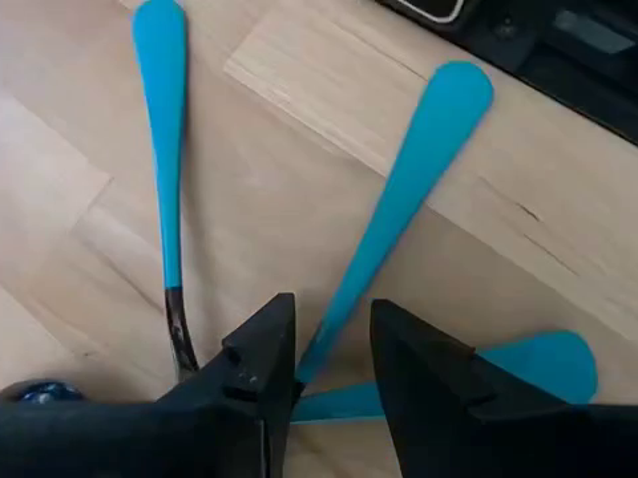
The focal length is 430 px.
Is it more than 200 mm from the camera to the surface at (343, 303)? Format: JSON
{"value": false}
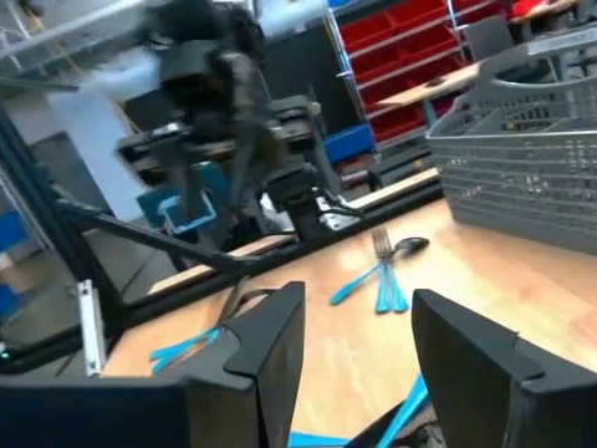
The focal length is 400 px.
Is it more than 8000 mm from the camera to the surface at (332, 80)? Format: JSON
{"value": false}
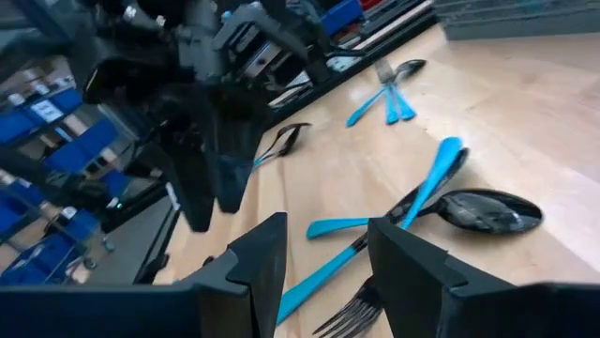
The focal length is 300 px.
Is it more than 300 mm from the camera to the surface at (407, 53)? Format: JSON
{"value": true}
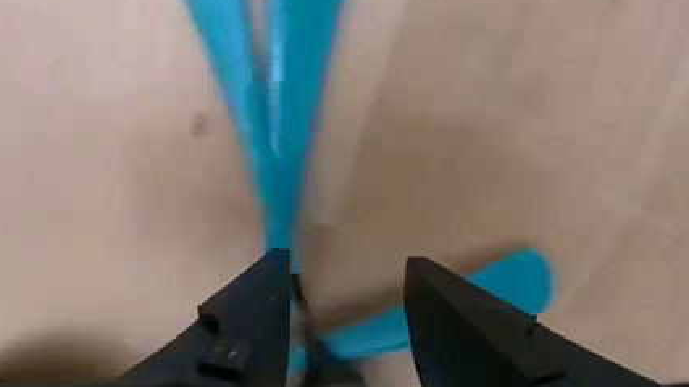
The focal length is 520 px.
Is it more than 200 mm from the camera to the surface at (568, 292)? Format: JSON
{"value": false}
